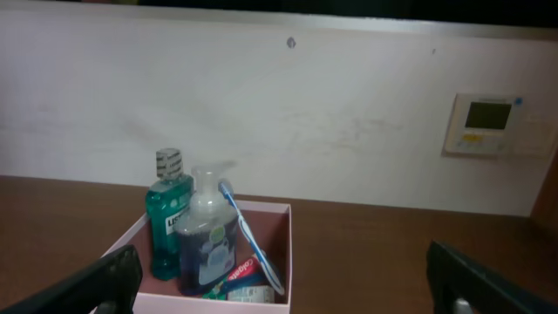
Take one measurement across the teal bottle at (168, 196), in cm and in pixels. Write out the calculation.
Actual size ≈ 17.3 cm
Edge pixels: (156, 277), (176, 149)
Size in pixels = √((176 - 156)² + (277 - 149)²) = 130 px
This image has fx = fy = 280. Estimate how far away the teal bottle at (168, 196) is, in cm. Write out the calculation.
Depth = focal length × actual size / size in pixels = 280 × 17.3 / 130 = 37.3 cm
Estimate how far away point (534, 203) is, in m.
0.63
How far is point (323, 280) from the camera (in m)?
0.41
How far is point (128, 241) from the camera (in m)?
0.33
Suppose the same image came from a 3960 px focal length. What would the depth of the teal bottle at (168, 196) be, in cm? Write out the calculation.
Depth = focal length × actual size / size in pixels = 3960 × 17.3 / 130 = 527.0 cm
